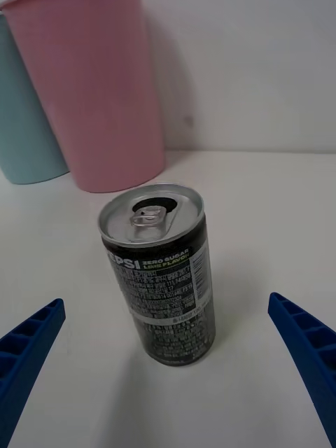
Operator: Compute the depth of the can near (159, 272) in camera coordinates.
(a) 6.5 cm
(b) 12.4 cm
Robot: b
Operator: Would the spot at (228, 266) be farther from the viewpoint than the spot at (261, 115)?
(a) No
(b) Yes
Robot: a
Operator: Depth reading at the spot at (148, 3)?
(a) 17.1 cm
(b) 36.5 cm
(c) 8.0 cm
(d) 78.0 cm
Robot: b
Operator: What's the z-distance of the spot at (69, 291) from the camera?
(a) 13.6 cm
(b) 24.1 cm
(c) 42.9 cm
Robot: b
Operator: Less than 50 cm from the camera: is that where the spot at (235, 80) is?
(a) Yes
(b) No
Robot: a
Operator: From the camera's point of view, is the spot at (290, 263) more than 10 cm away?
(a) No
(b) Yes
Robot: b
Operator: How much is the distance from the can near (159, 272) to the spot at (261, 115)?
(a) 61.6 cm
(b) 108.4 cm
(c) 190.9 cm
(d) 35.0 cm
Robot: d
